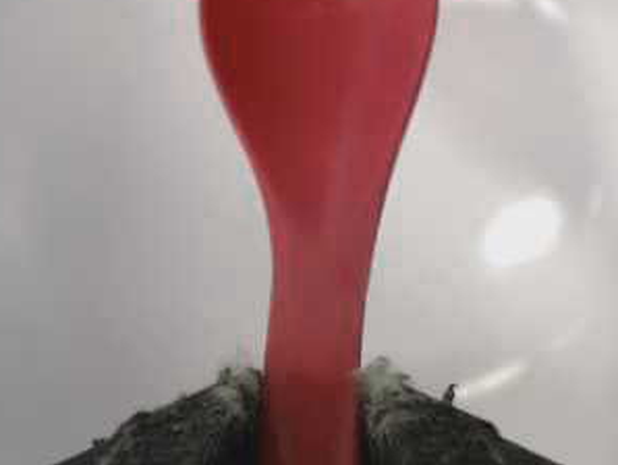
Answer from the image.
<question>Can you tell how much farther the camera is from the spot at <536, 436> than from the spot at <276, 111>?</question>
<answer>2.3 inches</answer>
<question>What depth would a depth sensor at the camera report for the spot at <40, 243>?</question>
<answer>9.6 inches</answer>
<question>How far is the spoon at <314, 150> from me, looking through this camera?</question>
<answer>6.8 inches</answer>
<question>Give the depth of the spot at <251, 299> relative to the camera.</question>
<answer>10.2 inches</answer>
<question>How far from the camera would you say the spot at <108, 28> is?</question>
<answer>9.6 inches</answer>
